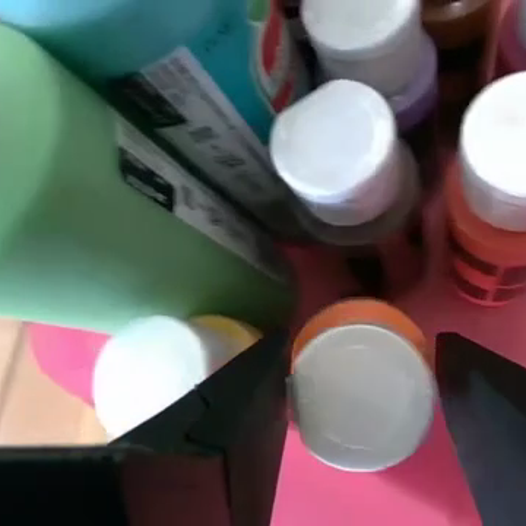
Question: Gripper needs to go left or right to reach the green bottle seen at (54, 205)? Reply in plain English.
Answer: Horizontally, the green bottle seen at (54, 205) is offset from the gripper to the left.

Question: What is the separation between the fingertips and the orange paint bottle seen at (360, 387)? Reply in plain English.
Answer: The gap between the jaw tips and the orange paint bottle seen at (360, 387) is about 1.8 cm.

